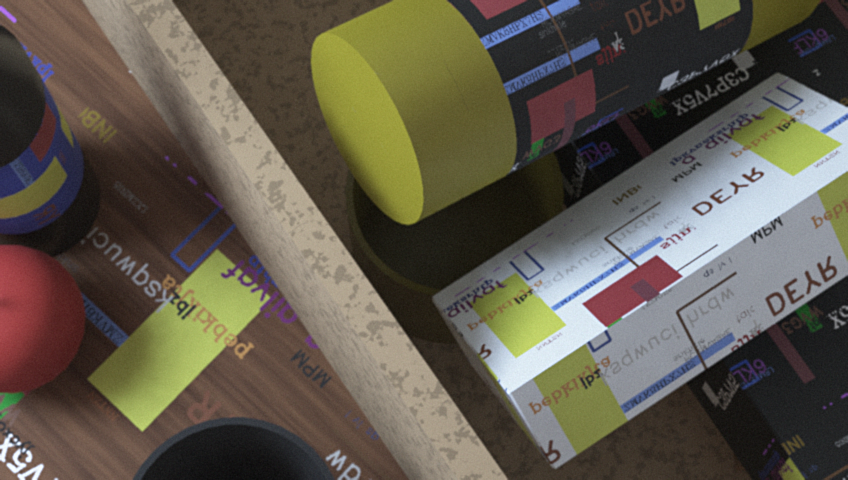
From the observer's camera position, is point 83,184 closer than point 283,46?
Yes

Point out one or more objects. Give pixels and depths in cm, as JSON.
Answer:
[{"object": "box", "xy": [661, 268], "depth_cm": 57.2}]

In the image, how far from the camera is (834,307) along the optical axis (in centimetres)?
63.3

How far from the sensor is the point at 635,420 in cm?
71.6

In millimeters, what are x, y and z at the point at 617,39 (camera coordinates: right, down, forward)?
(70, -72, 572)

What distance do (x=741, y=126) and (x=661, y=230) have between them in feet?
0.21

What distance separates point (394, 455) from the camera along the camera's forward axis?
2.316 ft

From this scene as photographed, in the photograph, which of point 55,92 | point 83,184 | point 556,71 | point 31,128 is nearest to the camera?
point 556,71

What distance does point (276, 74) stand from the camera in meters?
0.77

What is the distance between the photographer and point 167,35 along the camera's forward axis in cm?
59.0

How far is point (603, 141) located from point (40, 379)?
263mm

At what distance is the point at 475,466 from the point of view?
54.2 centimetres

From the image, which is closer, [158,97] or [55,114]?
[55,114]

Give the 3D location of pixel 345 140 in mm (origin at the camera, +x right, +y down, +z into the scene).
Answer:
(-30, -38, 599)

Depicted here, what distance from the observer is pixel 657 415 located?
71.6 centimetres

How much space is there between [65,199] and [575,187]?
0.22 m

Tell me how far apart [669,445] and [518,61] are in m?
0.23

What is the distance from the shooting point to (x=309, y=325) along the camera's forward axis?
2.317ft
